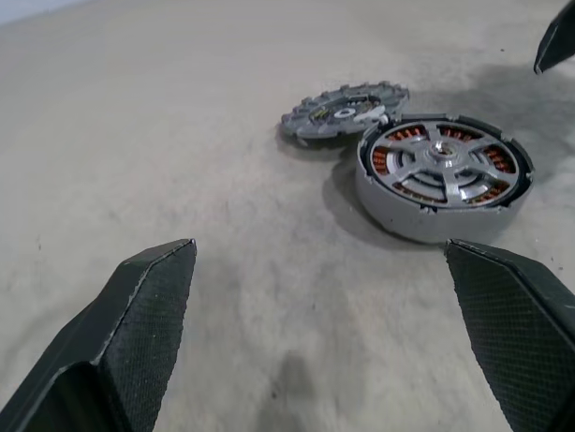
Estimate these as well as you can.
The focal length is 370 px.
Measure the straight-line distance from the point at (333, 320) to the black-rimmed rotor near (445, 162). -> 10.9 centimeters
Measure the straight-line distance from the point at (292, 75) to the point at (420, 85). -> 11.7 centimeters
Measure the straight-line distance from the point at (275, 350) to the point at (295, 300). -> 2.7 centimeters
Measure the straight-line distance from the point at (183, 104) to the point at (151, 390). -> 28.9 centimeters
